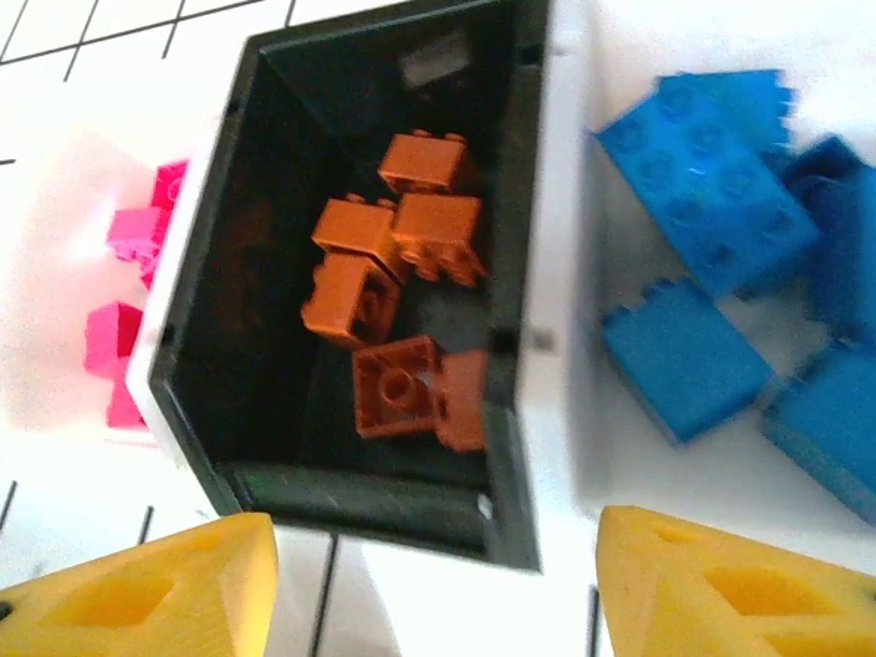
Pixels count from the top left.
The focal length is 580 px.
To correct an aim that landed on the orange lego @ x=351, y=307 when the blue lego @ x=694, y=371 was the target, which way in the image should it move, left or right? Answer: Right
Which way would a fan aimed from the blue lego @ x=694, y=371 at the orange brick @ x=354, y=226 push the air, left or right as seen by the camera? Answer: Left
If the photo were rotated 90 degrees clockwise, which would be further right: the blue lego @ x=694, y=371 or the orange brick @ x=354, y=226? Answer: The orange brick
